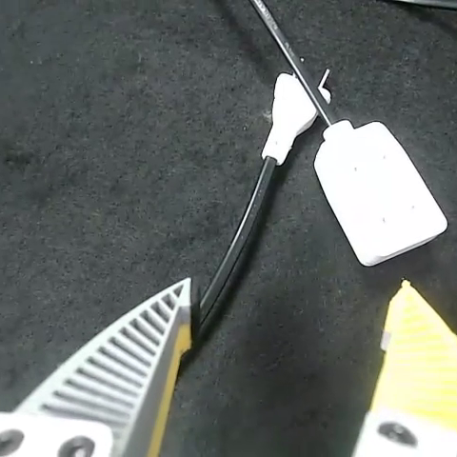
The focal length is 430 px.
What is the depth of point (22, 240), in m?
0.180
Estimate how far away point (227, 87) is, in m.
0.201
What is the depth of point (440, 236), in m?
0.170
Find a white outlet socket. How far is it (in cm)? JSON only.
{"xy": [378, 191], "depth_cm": 15.6}
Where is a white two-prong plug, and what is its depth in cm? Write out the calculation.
Location: (290, 113)
Edge pixels: (272, 117), (311, 124)
Size in pixels = sqrt((311 - 272)^2 + (124 - 117)^2) = 40 px
True size: about 1.7 cm
Depth = focal length * true size / size in pixels = 430 * 1.7 / 40 = 18.3 cm
